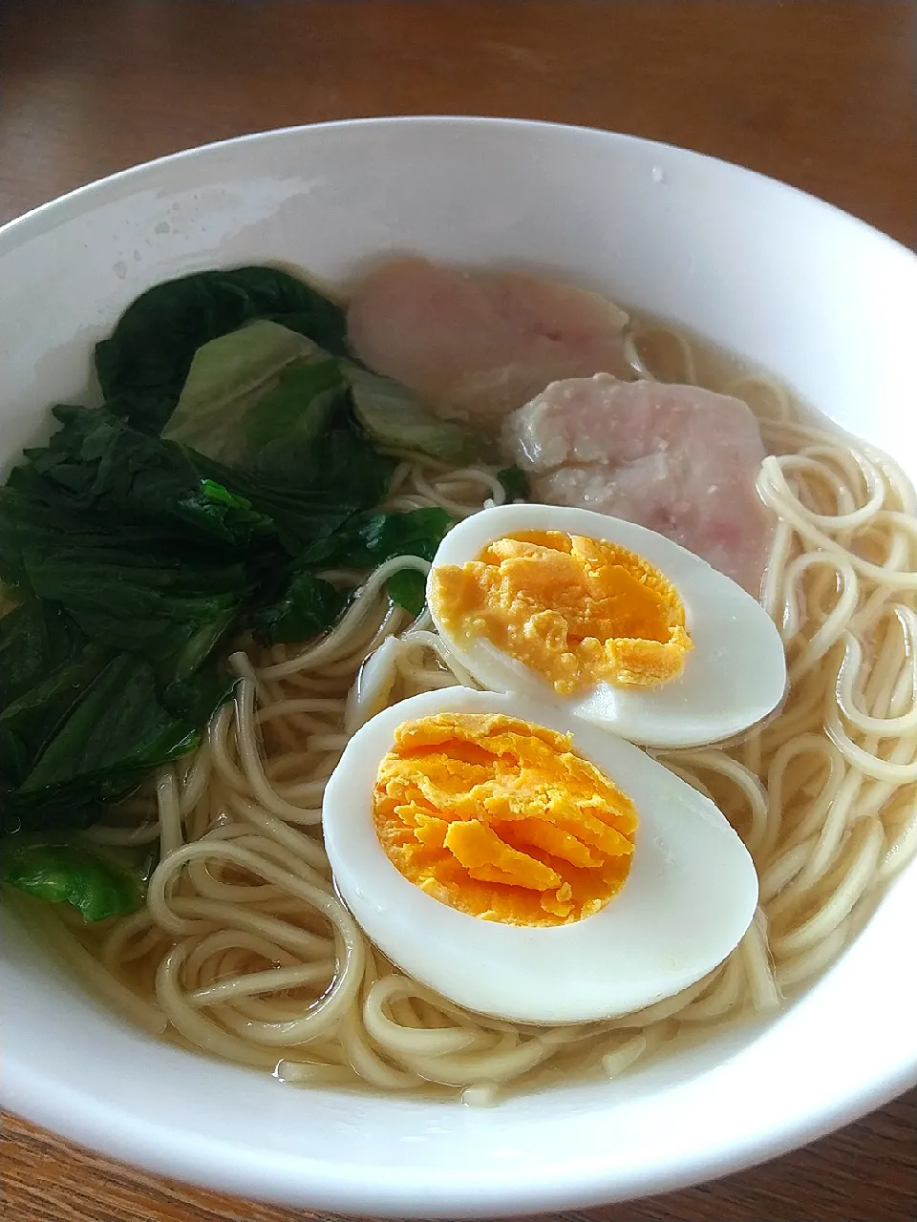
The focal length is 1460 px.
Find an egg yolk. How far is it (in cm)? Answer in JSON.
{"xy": [502, 819], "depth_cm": 18.0}
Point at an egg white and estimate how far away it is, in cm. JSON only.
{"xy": [572, 958], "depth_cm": 17.6}
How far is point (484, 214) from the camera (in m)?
0.258
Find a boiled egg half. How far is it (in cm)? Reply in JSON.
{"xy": [532, 859], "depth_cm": 17.9}
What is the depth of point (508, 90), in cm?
30.5
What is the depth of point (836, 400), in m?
0.247
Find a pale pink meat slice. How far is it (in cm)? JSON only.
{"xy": [479, 334], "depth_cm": 25.7}
